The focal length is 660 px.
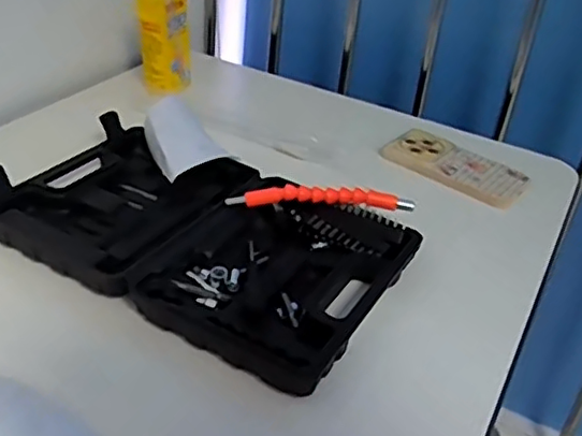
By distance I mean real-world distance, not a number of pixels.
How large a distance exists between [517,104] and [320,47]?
0.316m

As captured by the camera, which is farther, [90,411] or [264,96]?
[264,96]

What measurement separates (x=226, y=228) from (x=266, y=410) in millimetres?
173

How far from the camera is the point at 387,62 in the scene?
996mm

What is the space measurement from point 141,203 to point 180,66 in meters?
0.292

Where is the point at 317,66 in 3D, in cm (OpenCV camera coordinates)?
(4.2, -24.0, 103.4)

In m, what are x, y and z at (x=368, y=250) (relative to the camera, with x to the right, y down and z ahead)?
(0.068, 0.028, 0.576)

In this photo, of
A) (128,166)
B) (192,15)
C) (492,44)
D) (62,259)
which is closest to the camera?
(62,259)

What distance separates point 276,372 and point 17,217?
0.270m

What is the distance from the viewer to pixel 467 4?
0.901 meters

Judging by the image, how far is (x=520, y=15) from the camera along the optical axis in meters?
0.885

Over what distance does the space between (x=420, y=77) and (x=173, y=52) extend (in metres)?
0.379

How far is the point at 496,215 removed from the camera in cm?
72.8

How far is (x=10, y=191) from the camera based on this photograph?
59.6 cm

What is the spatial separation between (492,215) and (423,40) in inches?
13.49

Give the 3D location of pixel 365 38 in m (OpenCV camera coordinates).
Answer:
(0.113, -0.272, 0.989)

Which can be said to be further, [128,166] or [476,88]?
[476,88]

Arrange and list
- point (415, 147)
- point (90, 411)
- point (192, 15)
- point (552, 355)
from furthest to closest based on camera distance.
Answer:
point (552, 355) → point (192, 15) → point (415, 147) → point (90, 411)

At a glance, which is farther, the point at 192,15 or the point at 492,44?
the point at 192,15

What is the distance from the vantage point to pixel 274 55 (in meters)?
1.056

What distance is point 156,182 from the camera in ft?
2.148

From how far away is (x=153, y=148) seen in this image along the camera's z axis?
693 millimetres

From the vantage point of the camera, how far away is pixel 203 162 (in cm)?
67.1
